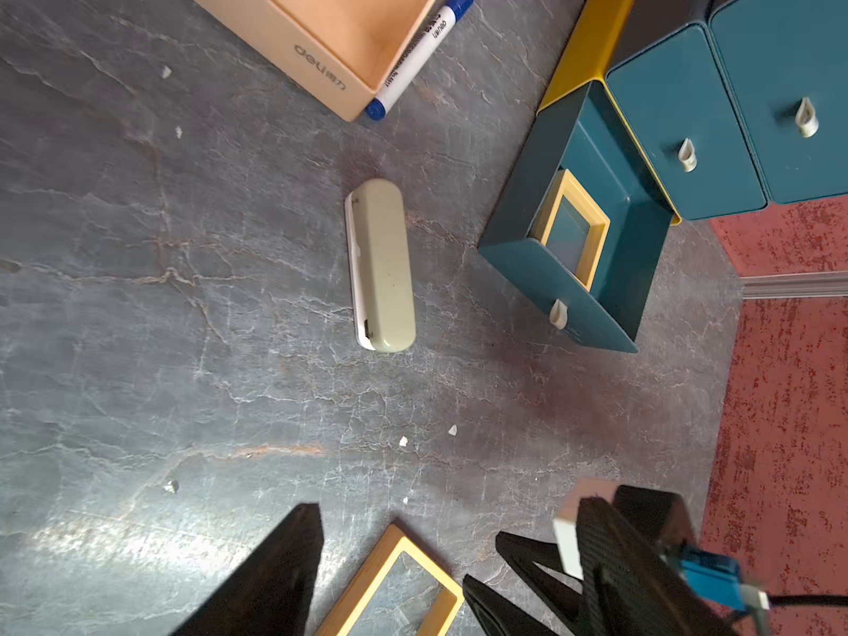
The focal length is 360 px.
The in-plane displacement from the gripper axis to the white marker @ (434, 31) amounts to 0.012 m to the left and 0.147 m up.
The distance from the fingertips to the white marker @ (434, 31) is 0.315 m.
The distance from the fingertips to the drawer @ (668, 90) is 0.339 m.
